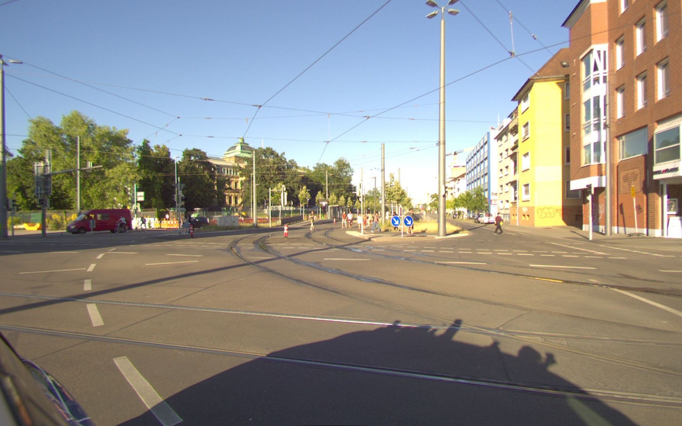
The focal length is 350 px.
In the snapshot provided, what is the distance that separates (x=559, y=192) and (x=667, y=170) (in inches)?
723

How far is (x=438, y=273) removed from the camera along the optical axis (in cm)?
843

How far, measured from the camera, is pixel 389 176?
44079 mm

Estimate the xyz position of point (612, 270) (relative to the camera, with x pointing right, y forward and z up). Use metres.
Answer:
(6.81, 8.71, -1.41)

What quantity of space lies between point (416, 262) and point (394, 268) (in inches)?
70.5

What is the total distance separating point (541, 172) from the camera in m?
36.5

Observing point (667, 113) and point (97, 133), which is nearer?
point (667, 113)

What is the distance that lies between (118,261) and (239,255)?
157 inches

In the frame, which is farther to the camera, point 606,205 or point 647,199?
point 606,205

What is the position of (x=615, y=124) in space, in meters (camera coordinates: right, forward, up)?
(19.20, 24.34, 5.84)

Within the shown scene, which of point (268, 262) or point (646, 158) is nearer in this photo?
point (268, 262)

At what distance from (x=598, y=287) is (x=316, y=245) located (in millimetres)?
12129

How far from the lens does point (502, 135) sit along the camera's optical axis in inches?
2385

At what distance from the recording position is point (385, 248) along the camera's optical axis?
607 inches

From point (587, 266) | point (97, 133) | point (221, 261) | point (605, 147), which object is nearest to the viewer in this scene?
point (587, 266)

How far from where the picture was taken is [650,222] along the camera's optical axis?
20845 millimetres

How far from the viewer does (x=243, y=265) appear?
10.7 m

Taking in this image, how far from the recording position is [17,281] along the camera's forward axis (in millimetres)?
8475

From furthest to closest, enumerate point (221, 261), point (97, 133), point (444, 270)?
point (97, 133), point (221, 261), point (444, 270)

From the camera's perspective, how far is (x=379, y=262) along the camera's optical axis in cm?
1042

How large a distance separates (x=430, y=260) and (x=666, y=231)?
1795 cm

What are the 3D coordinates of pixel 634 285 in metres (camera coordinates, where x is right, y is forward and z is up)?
(5.81, 6.89, -1.39)

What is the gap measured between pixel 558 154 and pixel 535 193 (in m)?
4.38
